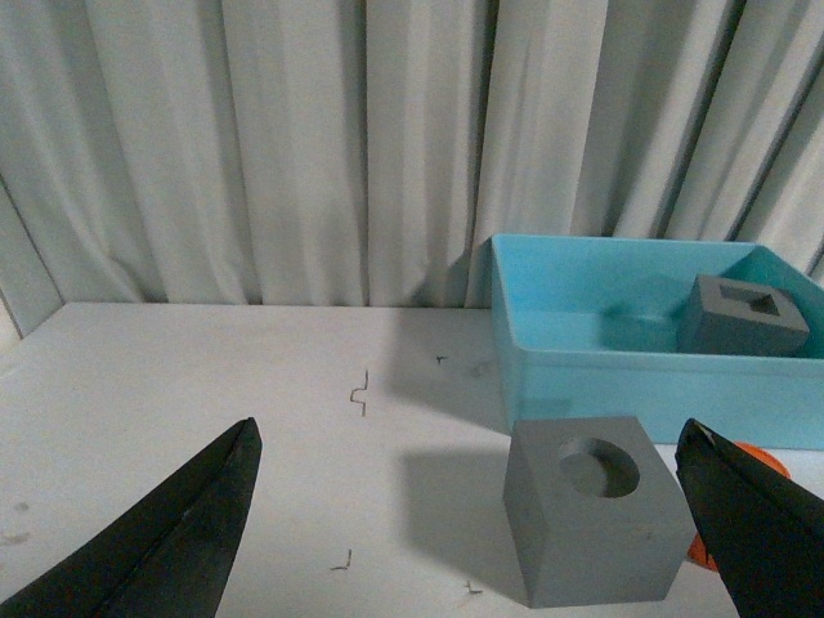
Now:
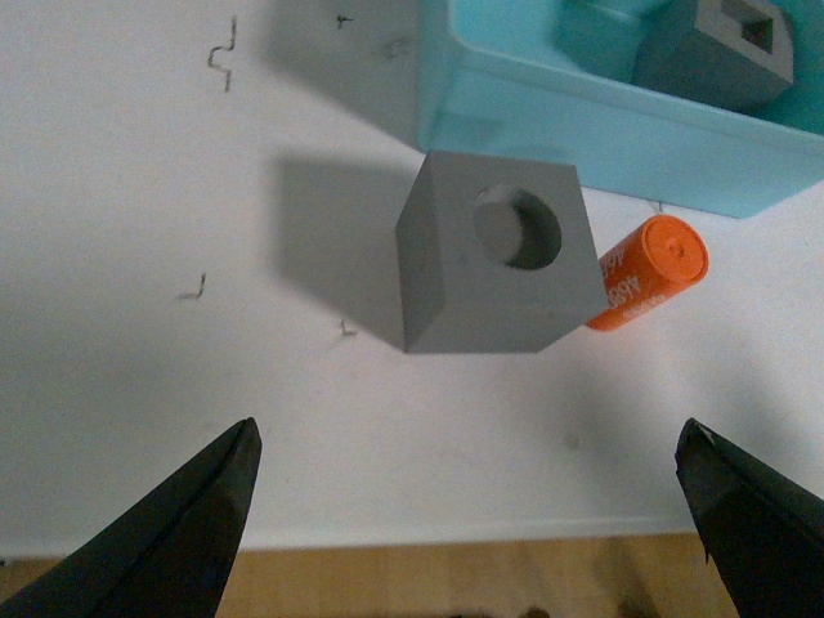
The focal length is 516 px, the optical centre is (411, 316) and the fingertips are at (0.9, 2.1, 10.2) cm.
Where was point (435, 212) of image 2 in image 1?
[527, 462]
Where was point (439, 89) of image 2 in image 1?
[517, 385]
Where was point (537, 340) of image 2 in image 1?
[652, 577]
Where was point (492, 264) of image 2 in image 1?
[584, 496]
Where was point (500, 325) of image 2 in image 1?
[606, 555]
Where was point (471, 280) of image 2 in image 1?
[568, 510]
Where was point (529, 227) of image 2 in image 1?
[611, 469]
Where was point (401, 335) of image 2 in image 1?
[522, 589]
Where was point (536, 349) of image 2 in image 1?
[656, 596]
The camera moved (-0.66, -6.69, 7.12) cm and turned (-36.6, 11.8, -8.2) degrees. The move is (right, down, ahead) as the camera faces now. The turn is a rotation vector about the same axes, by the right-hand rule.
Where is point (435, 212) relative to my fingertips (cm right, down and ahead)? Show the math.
In image 1: (527, 462)
Lens distortion: small
Without the rotation = (527, 462) rotated by (36.6, -11.8, 8.2) degrees = (420, 128)
Shift in y = 128 - 212 = -84 px
Pixels from centre = 128 - 316 = -188 px
Depth = (focal length * move down - pixels from centre * move ahead) / shift = (516 * (-6.69) - (-188) * 7.12) / (-84) = (-3452.04 - (-1338.56)) / (-84) = -2113.48 / (-84) = 25.2 cm
Right of the camera = (x - centre x) * depth / focal length = (435 - 411) * 25.2 / 516 = 1.2 cm
Down from the camera = (y - centre y) * depth / focal length = (212 - 316) * 25.2 / 516 = -5.1 cm
From the fingertips = (right, down, depth) - fingertips = (1.2, -5.1, 25.2) - (0.9, 2.1, 10.2) = (0.3, -7.2, 15.0) cm
Is that point where the fingertips would close? no
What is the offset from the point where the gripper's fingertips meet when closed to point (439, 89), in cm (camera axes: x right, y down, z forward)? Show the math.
In image 1: (517, 385)
Lens distortion: small
Without the rotation = (517, 385) rotated by (36.6, -11.8, 8.2) degrees = (426, 41)
Shift in y = 41 - 89 = -48 px
Pixels from centre = 41 - 316 = -275 px
Depth = (focal length * move down - pixels from centre * move ahead) / shift = (516 * (-6.69) - (-275) * 7.12) / (-48) = (-3452.04 - (-1958)) / (-48) = -1494.04 / (-48) = 31.1 cm
Right of the camera = (x - centre x) * depth / focal length = (439 - 411) * 31.1 / 516 = 1.7 cm
Down from the camera = (y - centre y) * depth / focal length = (89 - 316) * 31.1 / 516 = -13.7 cm
From the fingertips = (right, down, depth) - fingertips = (1.7, -13.7, 31.1) - (0.9, 2.1, 10.2) = (0.8, -15.8, 20.9) cm
Is that point where the fingertips would close? no
